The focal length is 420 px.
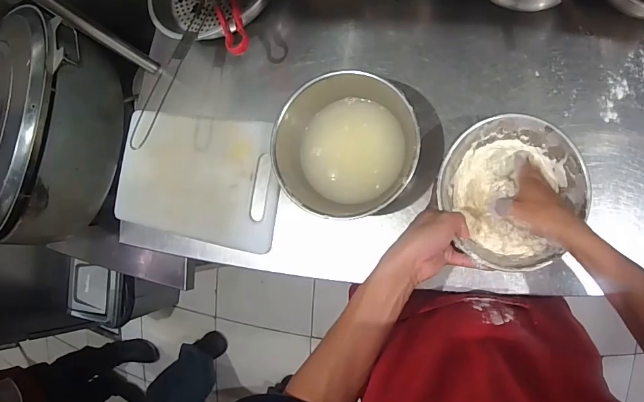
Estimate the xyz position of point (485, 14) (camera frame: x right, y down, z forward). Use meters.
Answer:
(0.249, -0.297, 0.576)

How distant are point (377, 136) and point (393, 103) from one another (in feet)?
0.17

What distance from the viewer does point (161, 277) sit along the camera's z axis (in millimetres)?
997

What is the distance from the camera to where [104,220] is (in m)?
0.99

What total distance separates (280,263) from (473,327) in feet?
1.11

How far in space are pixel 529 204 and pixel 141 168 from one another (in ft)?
2.04

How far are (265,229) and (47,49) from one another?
537mm

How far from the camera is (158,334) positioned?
5.361 ft

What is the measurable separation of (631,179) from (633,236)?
0.282ft

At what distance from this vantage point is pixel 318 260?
0.69m

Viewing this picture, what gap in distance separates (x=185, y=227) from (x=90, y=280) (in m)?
0.79

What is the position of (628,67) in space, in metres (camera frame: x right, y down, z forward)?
(0.463, -0.206, 0.491)

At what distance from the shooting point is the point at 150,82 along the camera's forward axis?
28.07 inches

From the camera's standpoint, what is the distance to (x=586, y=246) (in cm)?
37.1

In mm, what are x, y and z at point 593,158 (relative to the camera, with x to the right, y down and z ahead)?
(385, -58, 504)

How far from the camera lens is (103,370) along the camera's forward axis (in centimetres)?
164.9

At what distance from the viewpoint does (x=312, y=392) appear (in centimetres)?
39.9

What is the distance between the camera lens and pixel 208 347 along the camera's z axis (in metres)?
1.51
